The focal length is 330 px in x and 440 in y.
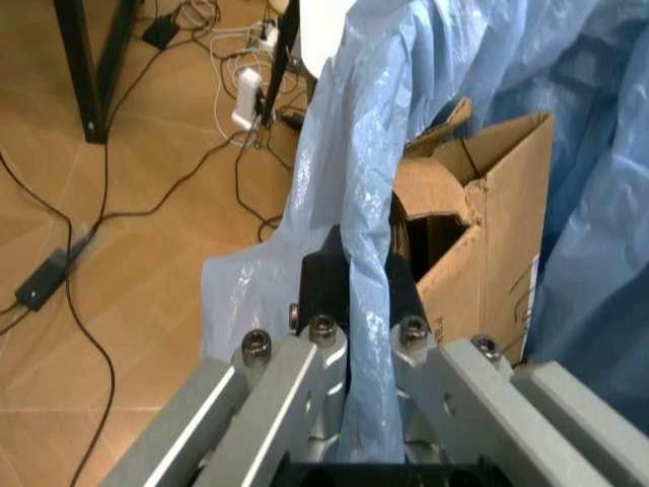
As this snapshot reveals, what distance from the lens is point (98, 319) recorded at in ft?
2.823

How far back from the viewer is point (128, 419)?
78.3 cm

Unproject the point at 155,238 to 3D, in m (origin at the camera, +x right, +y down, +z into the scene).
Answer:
(-0.520, -0.017, 1.007)

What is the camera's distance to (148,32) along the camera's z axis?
4.589ft

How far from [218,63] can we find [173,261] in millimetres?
806

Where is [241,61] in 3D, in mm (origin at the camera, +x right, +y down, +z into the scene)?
(-385, -646, 1524)

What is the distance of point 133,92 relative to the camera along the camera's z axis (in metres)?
1.238

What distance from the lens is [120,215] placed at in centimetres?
100.5

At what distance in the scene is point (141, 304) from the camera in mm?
909

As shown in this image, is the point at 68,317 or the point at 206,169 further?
the point at 206,169

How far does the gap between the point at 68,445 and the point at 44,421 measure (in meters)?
0.071

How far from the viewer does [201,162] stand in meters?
1.192

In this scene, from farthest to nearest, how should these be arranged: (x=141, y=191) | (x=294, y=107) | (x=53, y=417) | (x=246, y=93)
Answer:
(x=294, y=107) → (x=246, y=93) → (x=141, y=191) → (x=53, y=417)

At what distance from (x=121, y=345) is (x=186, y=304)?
0.176 m

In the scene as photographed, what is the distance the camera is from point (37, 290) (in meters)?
0.819

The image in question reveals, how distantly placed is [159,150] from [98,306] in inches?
18.59

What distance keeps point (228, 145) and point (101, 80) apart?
45.1cm

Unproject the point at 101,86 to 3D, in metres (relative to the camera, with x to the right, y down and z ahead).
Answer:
(-0.773, -0.416, 1.128)

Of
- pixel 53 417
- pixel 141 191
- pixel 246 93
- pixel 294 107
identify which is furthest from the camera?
pixel 294 107

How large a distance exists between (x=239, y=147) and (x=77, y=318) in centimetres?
68.8

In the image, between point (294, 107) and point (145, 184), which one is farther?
point (294, 107)

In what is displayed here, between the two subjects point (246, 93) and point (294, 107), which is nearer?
point (246, 93)

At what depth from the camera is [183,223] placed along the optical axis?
1060 millimetres
